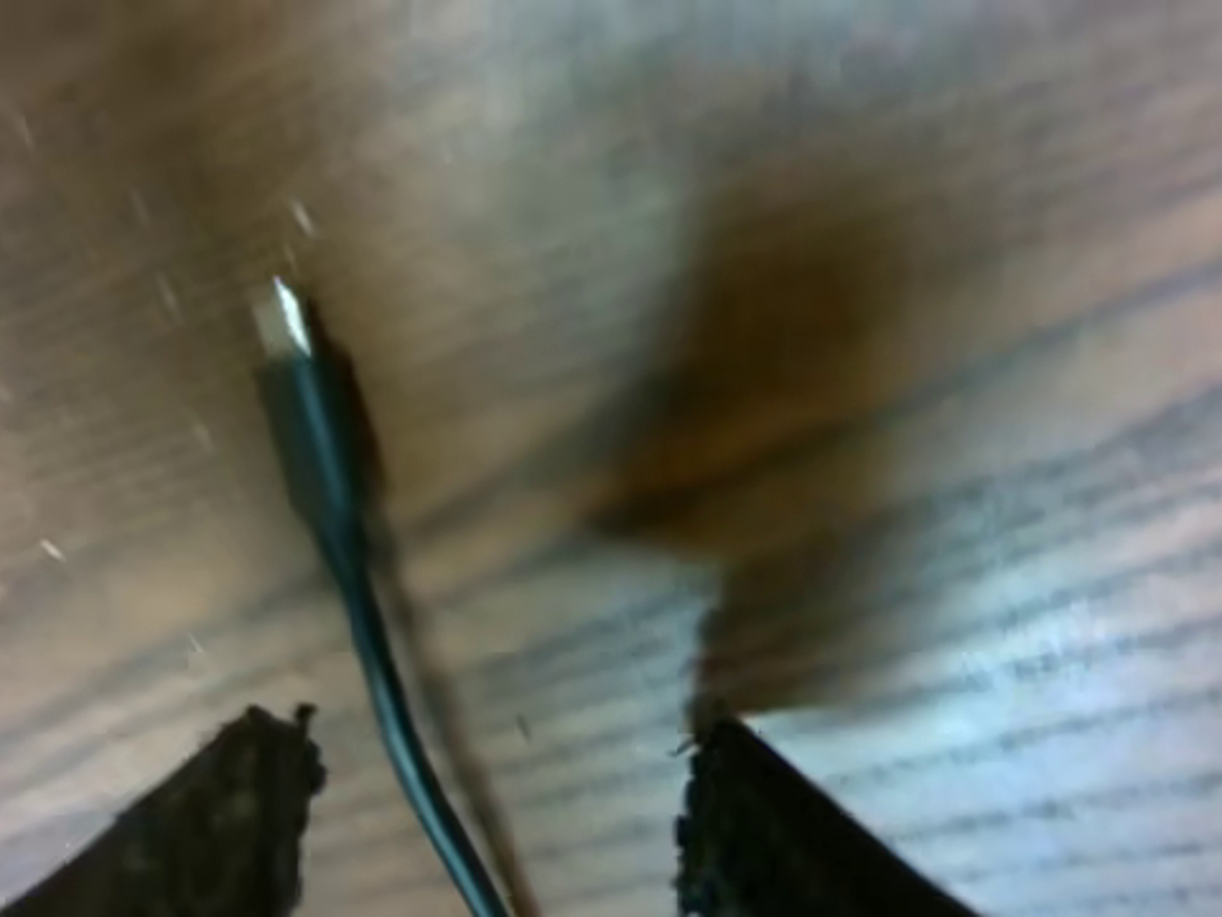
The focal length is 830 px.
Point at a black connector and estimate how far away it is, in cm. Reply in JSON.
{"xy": [306, 380], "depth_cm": 9.9}
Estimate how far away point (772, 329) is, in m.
0.088
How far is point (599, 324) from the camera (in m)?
0.093
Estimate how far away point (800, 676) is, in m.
0.100
